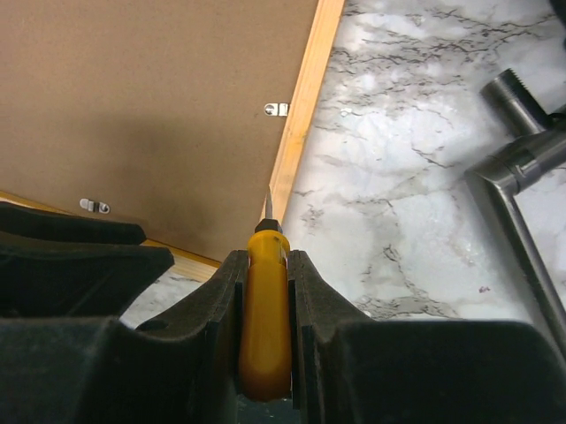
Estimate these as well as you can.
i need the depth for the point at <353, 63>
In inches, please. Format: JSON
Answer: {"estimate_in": 9}
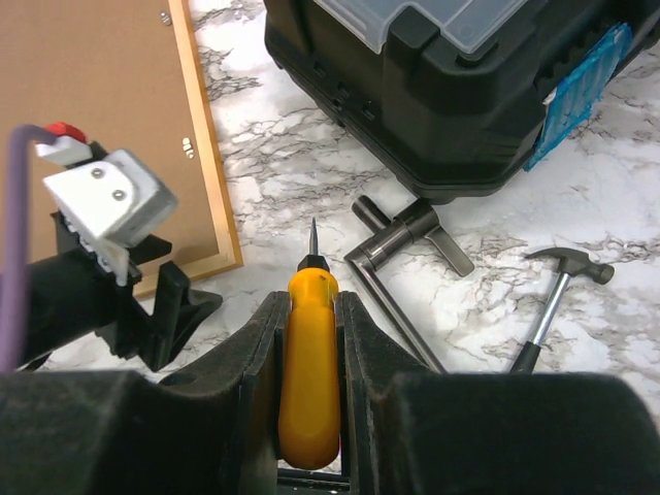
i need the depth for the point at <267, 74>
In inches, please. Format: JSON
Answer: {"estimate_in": 17}
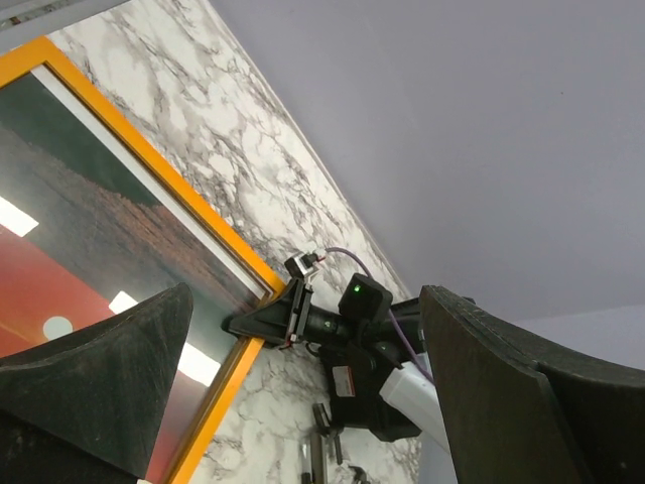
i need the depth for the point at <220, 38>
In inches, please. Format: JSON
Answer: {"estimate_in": 29}
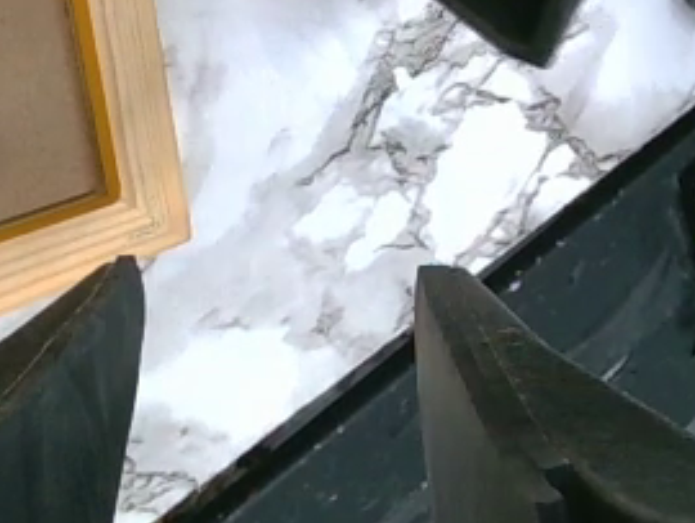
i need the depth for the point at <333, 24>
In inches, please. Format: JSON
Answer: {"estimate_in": 10}
